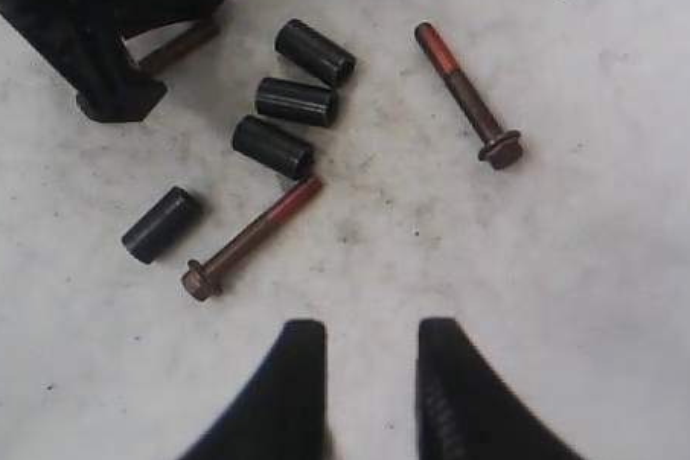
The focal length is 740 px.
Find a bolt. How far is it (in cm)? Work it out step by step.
Position in the image: (503, 150)
Endpoints: (428, 58), (513, 163)
Size in pixels = sqrt((513 - 428)^2 + (163 - 58)^2) = 135 px
True size ≈ 6.1 cm
Depth = focal length * true size / size in pixels = 740 * 6.1 / 135 = 33.4 cm
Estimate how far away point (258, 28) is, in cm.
35.9
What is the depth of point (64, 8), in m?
0.265
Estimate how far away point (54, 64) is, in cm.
27.3
